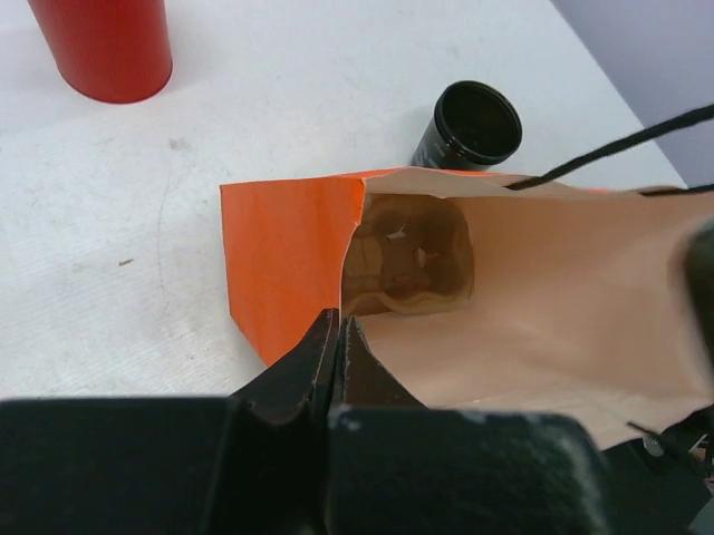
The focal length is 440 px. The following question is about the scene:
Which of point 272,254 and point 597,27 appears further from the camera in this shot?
point 597,27

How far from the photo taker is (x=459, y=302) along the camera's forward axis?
41.9 centimetres

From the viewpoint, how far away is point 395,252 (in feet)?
1.403

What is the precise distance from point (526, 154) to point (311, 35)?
30.6cm

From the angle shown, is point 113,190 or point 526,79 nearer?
point 113,190

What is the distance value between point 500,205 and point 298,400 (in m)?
0.336

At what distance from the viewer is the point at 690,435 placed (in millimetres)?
490

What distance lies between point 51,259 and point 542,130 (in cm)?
58.1

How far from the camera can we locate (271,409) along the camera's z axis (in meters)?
0.071

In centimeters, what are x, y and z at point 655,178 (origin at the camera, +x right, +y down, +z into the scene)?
(43.1, -13.4, 62.1)

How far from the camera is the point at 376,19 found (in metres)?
0.563

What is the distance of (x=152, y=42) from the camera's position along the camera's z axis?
1.280ft

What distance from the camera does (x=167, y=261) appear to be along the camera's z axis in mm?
394

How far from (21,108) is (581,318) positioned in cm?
51.3

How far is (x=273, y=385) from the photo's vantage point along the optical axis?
85mm

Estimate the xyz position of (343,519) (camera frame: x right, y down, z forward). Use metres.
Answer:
(-0.001, 0.016, 0.028)

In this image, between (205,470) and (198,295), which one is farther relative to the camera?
(198,295)

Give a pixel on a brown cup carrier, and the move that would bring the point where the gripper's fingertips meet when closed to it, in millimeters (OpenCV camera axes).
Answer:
(408, 252), offset (58, -37, 282)
